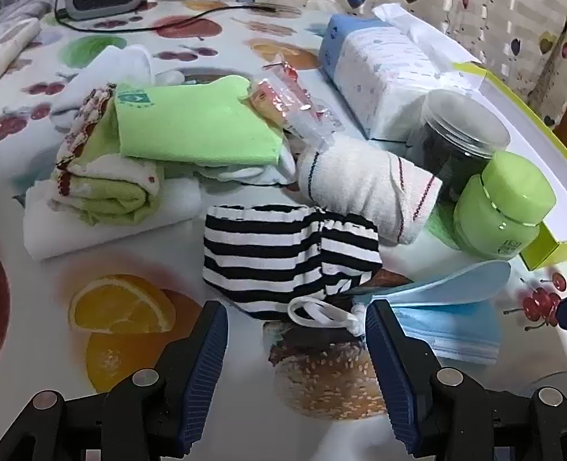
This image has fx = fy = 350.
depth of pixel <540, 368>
Roughly 16.3 cm.
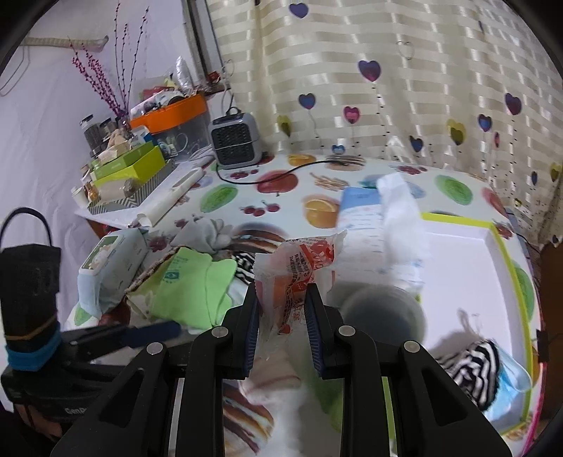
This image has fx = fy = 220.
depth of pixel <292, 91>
Roughly 48.4 cm.
